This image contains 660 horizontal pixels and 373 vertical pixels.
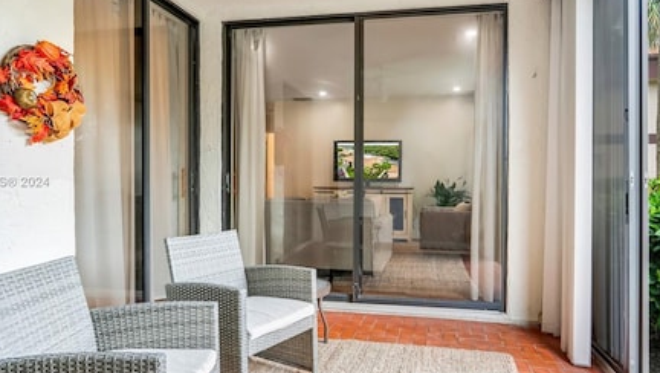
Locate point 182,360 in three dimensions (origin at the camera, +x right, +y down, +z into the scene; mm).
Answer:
(-534, 631, 1596)

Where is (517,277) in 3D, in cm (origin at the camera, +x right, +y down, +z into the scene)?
(145, 70, 329)

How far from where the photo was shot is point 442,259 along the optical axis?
11.8 feet

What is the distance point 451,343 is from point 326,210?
1487 mm

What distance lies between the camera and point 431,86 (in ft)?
11.5

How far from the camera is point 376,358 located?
261 centimetres

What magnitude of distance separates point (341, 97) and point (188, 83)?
1.35 meters

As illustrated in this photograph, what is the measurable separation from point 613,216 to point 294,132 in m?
2.49

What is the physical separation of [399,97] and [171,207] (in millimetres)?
2096

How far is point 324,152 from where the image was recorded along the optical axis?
12.3 feet

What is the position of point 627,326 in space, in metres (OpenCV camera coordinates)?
(1.53, 0.72, 2.18)

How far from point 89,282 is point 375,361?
186 centimetres

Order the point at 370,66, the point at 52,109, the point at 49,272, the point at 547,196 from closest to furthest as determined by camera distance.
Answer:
the point at 49,272, the point at 52,109, the point at 547,196, the point at 370,66

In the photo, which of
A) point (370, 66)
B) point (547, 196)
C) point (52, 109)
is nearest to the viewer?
point (52, 109)

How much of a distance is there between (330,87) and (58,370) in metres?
2.96

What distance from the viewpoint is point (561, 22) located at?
2843 millimetres

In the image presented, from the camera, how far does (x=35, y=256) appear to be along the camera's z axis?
7.29ft

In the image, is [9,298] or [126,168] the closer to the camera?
[9,298]

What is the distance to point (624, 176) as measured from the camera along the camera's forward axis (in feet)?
7.21

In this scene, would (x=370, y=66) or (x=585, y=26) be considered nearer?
(x=585, y=26)

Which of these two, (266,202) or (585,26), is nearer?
(585,26)

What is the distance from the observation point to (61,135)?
89.1 inches

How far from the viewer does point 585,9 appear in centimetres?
245
